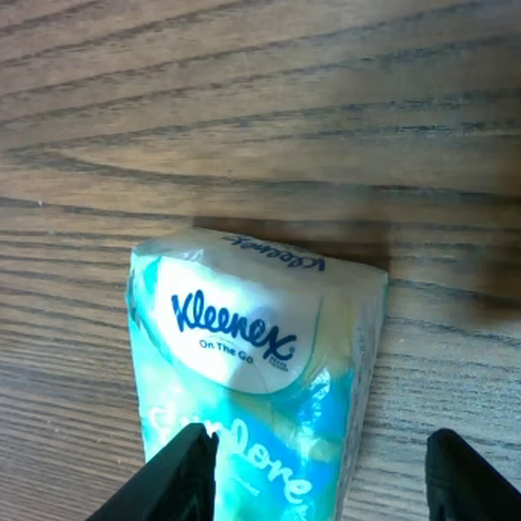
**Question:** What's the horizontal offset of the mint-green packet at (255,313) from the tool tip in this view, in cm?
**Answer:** left 1.5 cm

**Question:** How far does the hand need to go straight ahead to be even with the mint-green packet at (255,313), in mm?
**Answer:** about 11 mm

